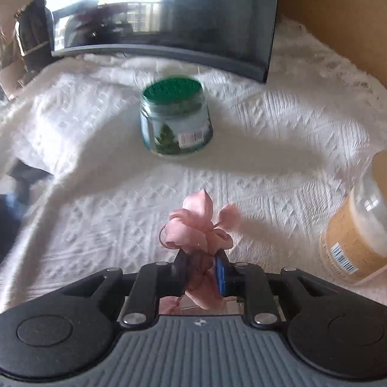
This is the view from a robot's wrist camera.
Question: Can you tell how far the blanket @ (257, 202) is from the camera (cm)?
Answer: ~22.7 centimeters.

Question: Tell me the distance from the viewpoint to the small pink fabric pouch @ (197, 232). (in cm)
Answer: ~12.9 centimeters.

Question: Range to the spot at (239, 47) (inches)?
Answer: ~8.0 inches.

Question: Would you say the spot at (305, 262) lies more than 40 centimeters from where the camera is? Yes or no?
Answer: No.

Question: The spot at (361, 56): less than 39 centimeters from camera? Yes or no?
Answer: Yes.

